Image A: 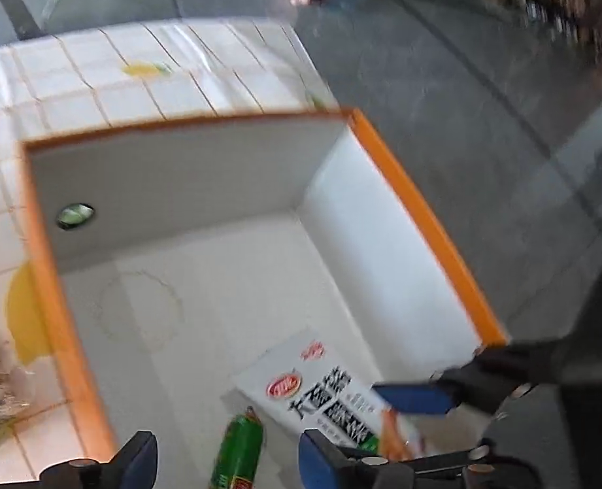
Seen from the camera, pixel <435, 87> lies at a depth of 1.62 meters.
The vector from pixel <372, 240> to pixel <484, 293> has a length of 0.89 meters.
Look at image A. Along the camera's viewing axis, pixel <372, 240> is 0.34 meters out.
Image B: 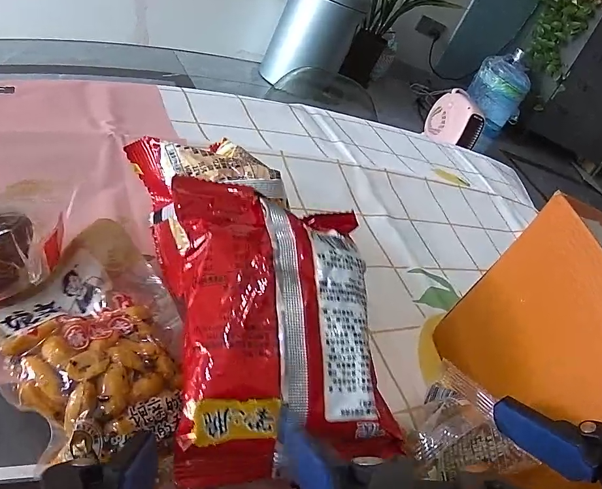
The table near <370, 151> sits 0.43 meters from the camera.
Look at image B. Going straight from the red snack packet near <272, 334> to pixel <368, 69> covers 1.93 meters.
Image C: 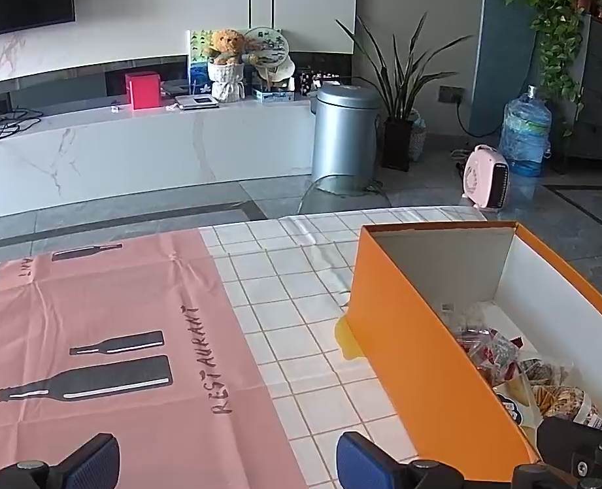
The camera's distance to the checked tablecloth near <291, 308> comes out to 0.55 meters.
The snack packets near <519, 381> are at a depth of 0.37 meters.
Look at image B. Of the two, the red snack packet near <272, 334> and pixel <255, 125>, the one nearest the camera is the red snack packet near <272, 334>.
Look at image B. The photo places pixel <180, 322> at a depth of 0.19 meters.
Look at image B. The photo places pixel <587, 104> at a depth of 2.51 meters.
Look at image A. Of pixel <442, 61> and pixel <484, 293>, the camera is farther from pixel <442, 61>.
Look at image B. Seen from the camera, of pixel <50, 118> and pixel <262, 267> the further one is pixel <50, 118>.
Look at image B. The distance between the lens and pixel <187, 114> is 0.35 meters.
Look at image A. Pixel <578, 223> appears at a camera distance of 1.59 meters.
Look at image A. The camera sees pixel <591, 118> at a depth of 2.48 meters.
